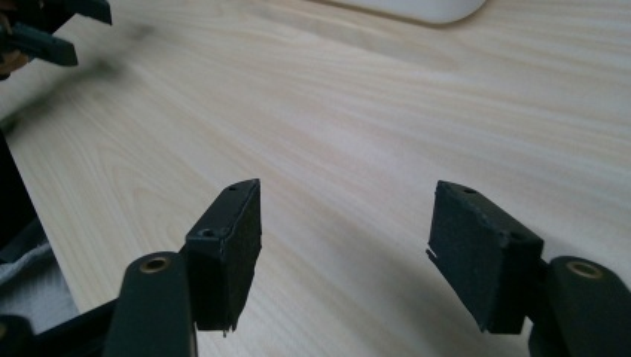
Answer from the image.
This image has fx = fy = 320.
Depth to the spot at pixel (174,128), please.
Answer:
24.3 cm.
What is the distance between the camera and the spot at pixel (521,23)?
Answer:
17.5 cm.
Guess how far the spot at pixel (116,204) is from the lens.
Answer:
22.5 cm.
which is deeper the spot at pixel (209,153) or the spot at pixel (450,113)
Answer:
The spot at pixel (209,153).
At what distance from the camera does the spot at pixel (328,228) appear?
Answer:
15.6 cm.
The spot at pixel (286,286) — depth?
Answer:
14.9 cm.
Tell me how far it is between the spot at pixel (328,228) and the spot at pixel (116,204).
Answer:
16.1 cm.
